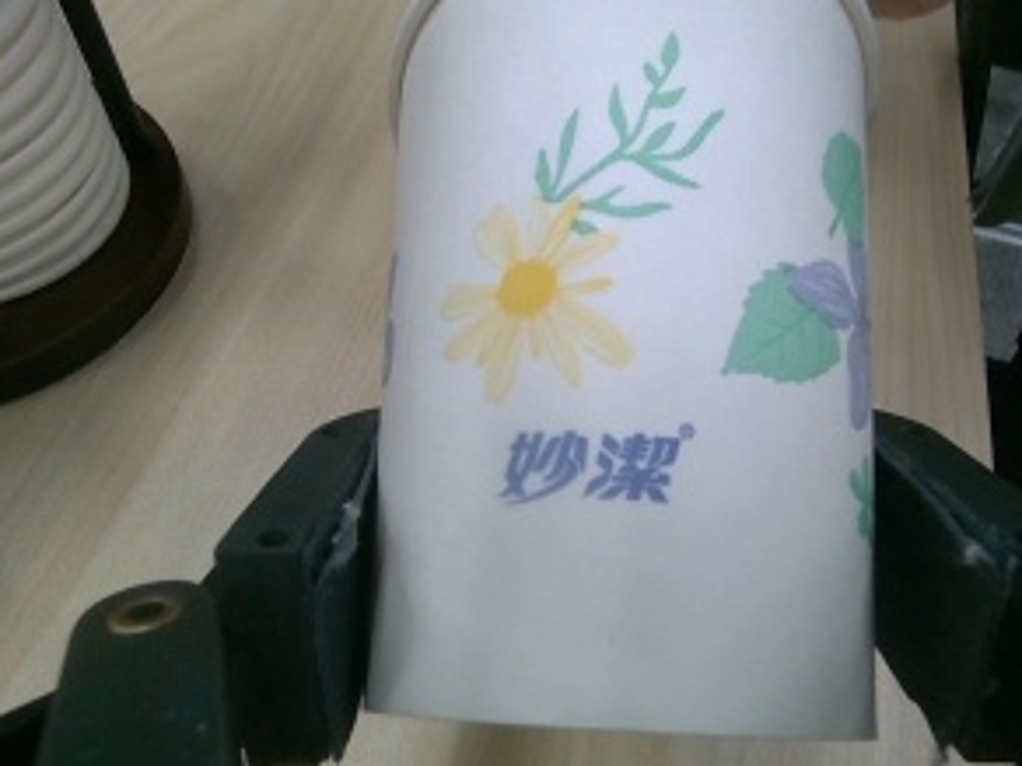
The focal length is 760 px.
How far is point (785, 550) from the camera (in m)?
0.06
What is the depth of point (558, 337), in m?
0.06
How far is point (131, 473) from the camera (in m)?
0.16
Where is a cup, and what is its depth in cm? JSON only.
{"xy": [628, 442], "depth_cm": 5.9}
